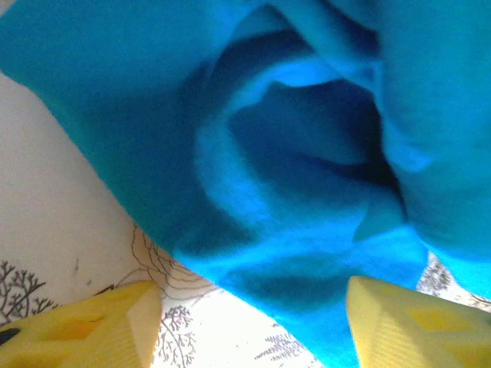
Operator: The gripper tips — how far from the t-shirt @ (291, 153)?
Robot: Close to 46 millimetres.
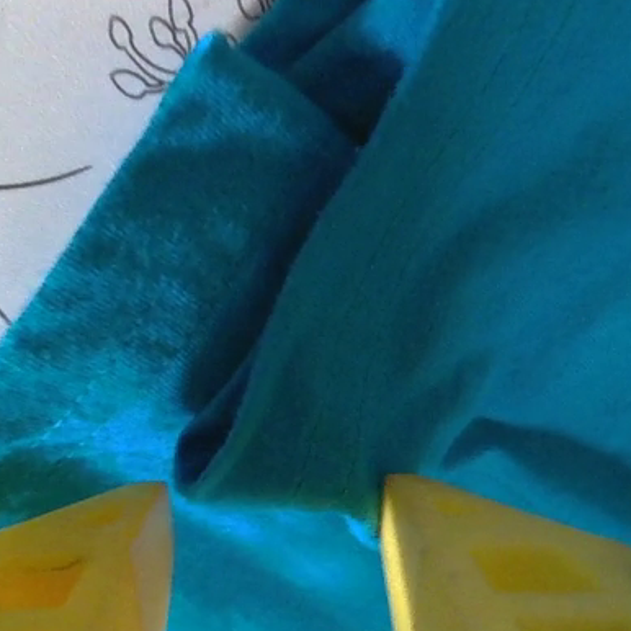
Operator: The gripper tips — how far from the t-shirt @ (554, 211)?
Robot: Close to 62 millimetres.
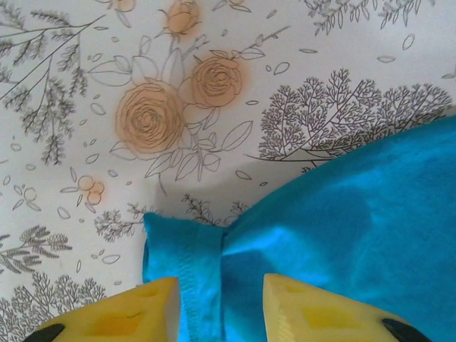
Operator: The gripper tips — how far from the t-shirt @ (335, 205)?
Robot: Close to 73 millimetres.
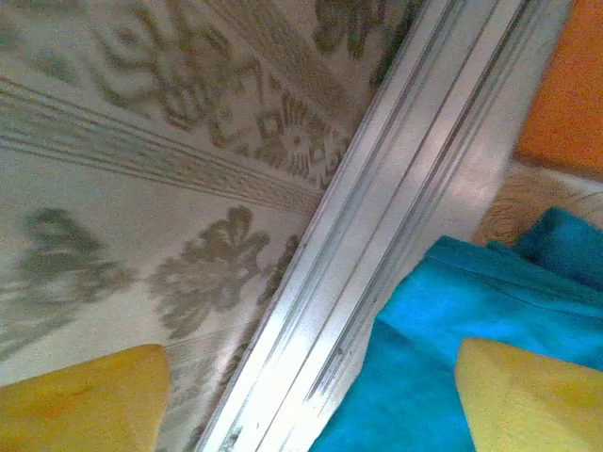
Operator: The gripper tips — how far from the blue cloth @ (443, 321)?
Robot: Close to 52 millimetres.
